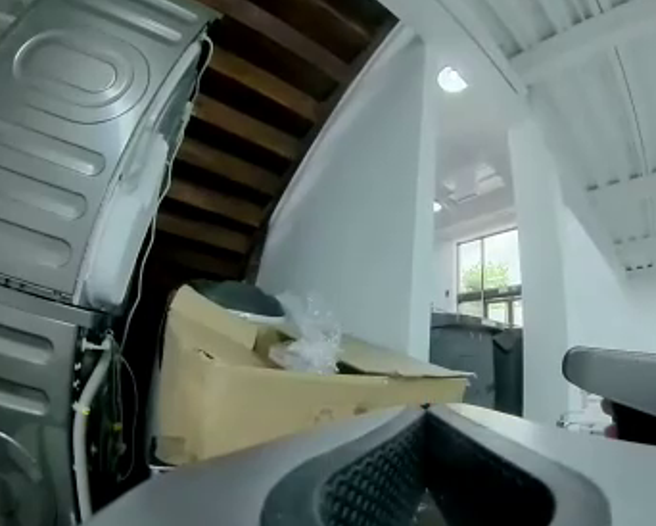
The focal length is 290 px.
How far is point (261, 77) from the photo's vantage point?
154.7 centimetres

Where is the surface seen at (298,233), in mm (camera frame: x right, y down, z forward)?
(-195, -192, 1927)

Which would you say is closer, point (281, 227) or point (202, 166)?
point (202, 166)

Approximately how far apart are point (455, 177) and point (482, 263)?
4.524 feet

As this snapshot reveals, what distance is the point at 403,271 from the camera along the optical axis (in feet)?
3.05

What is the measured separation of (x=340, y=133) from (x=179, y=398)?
1.80 metres

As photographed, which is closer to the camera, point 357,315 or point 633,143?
point 357,315

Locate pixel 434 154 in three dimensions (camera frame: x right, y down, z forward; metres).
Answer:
(0.417, -0.453, 1.089)

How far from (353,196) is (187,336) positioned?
1.07 m

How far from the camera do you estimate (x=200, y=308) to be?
0.84 m

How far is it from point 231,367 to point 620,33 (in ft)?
7.14

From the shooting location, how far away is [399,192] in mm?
1074

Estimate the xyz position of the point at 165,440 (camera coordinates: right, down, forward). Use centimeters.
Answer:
(-21.9, 21.9, 33.5)

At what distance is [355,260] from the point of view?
1.21 m

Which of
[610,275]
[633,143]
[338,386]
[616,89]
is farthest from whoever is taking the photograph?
[610,275]

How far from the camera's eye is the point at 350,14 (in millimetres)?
1319

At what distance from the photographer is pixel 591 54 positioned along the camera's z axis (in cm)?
99.1

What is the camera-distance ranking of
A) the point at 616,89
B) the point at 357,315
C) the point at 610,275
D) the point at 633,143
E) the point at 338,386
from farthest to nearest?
the point at 610,275, the point at 633,143, the point at 616,89, the point at 357,315, the point at 338,386

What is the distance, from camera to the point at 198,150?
1.81 meters

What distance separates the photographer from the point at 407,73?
1.33 meters

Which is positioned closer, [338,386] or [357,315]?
[338,386]

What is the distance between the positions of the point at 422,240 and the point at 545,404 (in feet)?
3.45

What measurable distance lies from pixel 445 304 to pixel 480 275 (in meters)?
0.67
